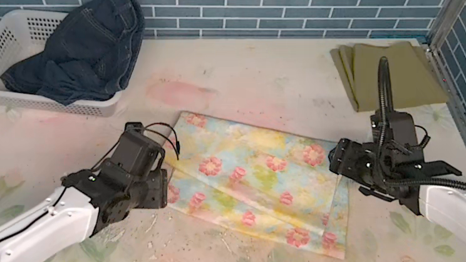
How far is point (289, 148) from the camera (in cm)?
99.9
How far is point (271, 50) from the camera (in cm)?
122.6
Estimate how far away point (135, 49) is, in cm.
104.1
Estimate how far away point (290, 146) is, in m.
0.999
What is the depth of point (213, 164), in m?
0.981
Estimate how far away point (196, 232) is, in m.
0.902
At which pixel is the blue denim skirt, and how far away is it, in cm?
(95, 49), 116.5 cm
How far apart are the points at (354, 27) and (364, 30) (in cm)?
3.2
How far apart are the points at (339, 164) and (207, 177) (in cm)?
27.1
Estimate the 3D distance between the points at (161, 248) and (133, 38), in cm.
46.0
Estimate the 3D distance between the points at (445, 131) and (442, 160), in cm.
44.7
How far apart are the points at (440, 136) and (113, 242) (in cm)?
76.6
